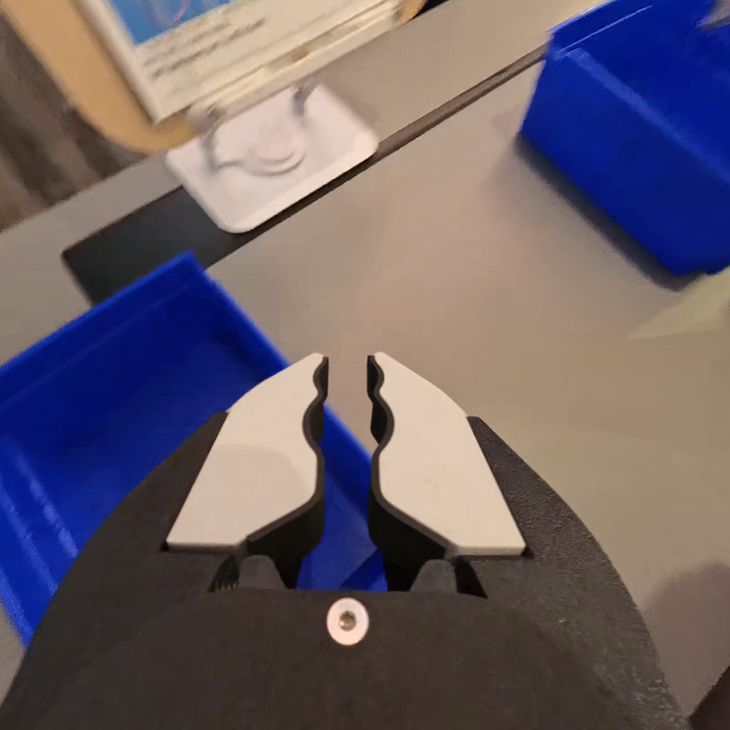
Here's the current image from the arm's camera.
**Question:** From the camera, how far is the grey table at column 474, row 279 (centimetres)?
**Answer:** around 39.3 centimetres

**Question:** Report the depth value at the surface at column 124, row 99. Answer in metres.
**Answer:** around 0.239 metres

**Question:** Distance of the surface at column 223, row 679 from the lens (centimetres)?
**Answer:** around 4.1 centimetres

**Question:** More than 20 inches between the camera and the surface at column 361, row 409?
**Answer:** no

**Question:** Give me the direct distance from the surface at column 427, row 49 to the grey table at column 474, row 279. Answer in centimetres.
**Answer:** around 38.2 centimetres

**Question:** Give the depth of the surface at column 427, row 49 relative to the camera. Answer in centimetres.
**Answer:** around 52.1 centimetres

